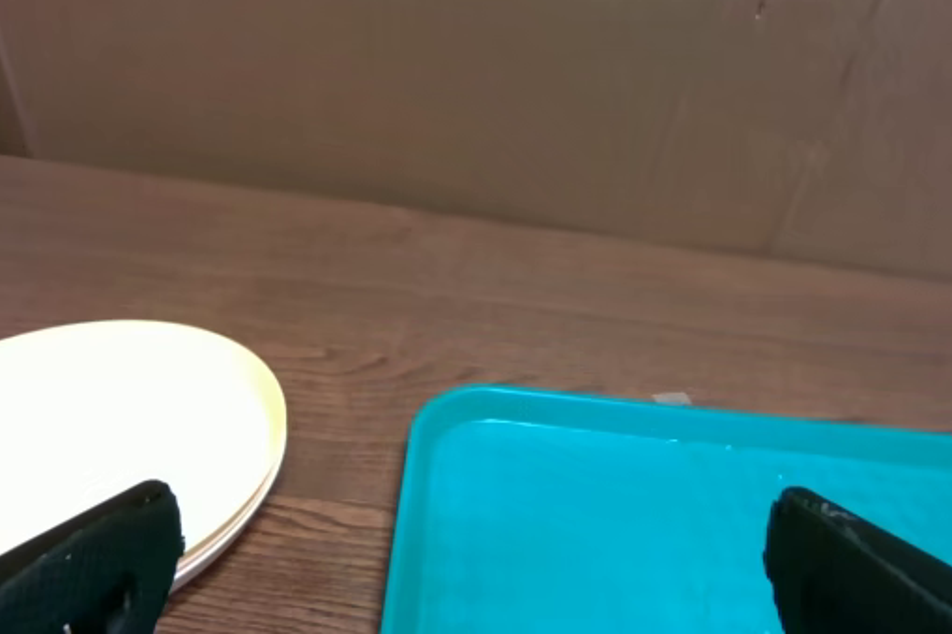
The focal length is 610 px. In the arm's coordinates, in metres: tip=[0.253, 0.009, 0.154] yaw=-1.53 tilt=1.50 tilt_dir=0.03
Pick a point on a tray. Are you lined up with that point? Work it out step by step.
Tray: pixel (586, 502)
Spot straight below the gripper: below the picture
Gap right in the picture ≈ 0.083 m
Gap up in the picture ≈ 0.157 m
Picture right, in the arm's axes = (cos(yaw), sin(yaw)) = (cos(-1.53), sin(-1.53)) = (0.041, -0.999)
Picture up, in the arm's axes = (-sin(yaw), cos(yaw)) = (0.999, 0.041)
Move = gap right · picture right + gap up · picture up = 0.083 · (0.041, -0.999) + 0.157 · (0.999, 0.041) = (0.160, -0.076) m
Target = tip + move = (0.253, 0.009) + (0.160, -0.076) = (0.413, -0.067) m
Length of the move = √(0.160² + (-0.076)²) = 0.177 m
Lined up (within 0.02 m)? 0.177 ≥ 0.02, so no
